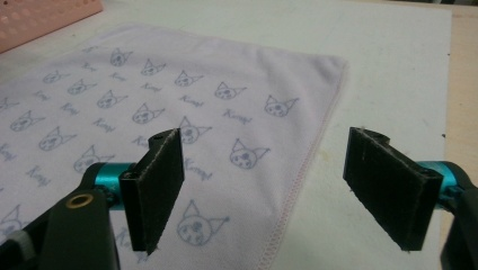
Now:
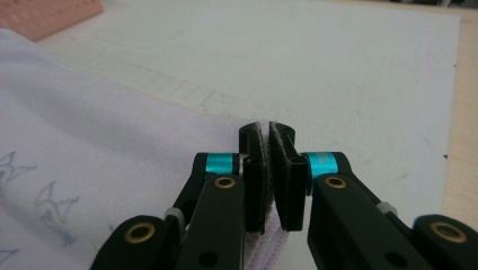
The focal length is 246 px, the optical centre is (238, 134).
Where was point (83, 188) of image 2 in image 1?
hidden
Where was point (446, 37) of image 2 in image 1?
[440, 29]
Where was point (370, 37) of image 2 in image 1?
[366, 30]
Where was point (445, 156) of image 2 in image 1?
[443, 136]
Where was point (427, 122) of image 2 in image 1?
[425, 105]
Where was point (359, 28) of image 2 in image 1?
[355, 22]
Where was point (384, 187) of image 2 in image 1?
hidden
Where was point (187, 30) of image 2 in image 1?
[187, 26]
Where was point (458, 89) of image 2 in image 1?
[452, 77]
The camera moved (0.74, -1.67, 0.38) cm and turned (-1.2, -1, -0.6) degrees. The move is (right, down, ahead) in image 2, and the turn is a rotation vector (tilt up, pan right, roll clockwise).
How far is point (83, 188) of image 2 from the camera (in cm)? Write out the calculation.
Match in image 1: hidden, so can't triangulate
Depth by eye ~ 19.6 cm
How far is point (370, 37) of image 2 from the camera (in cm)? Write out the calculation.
Match in image 1: (366, 30)
Lens distortion: small
With the camera's turn undone = (366, 30) rotated by (1.2, 1, 0.6) degrees = (374, 24)
Parallax in y = 24 - 37 = -13 px
Pixels from centre = 24 - 134 = -110 px
Depth = (focal length * move down - pixels from centre * move ahead) / parallax = (246 * (-1.67) - (-110) * 0.38) / (-13) = (-410.82 - (-41.8)) / (-13) = -369.02 / (-13) = 28.4 cm
